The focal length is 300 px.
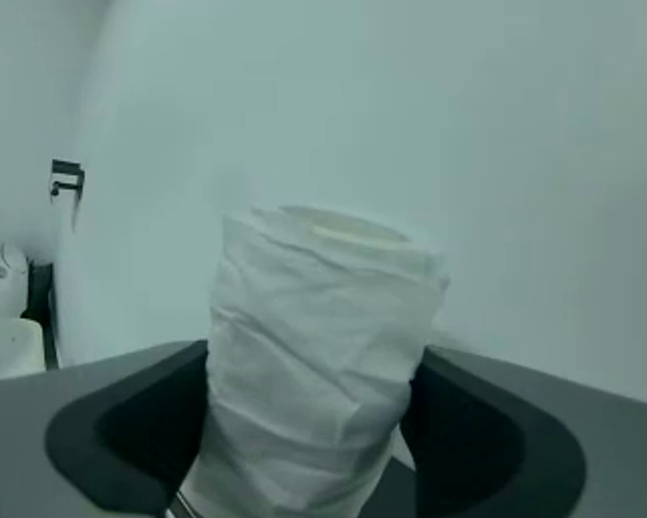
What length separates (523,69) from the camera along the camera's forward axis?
12.1cm

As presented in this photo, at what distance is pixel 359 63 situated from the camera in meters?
0.182

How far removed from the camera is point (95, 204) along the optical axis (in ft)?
2.223

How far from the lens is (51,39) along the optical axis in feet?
3.874

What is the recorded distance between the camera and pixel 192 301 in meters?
0.313

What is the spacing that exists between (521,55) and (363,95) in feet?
0.324

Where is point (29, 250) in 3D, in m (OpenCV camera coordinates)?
(-1.896, 0.024, 1.513)

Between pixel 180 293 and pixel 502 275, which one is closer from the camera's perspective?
pixel 502 275

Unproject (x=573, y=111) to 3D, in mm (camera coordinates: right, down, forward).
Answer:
(118, -64, 109)

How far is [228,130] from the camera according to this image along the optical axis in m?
0.277

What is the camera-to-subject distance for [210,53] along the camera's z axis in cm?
31.2

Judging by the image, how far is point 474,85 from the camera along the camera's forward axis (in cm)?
13.8

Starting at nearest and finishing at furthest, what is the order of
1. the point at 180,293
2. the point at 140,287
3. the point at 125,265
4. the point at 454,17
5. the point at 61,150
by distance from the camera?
1. the point at 454,17
2. the point at 180,293
3. the point at 140,287
4. the point at 125,265
5. the point at 61,150

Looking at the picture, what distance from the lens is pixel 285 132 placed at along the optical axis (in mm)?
228

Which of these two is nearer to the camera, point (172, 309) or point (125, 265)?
point (172, 309)

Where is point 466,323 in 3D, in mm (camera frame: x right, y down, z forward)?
(71, 34, 146)

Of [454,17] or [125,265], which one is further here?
[125,265]

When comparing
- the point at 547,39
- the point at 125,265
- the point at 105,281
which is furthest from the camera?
the point at 105,281

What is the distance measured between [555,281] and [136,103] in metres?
0.689

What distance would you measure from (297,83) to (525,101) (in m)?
0.169

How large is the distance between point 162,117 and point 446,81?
0.416 metres

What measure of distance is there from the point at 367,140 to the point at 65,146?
86.63 inches

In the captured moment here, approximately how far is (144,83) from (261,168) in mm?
460
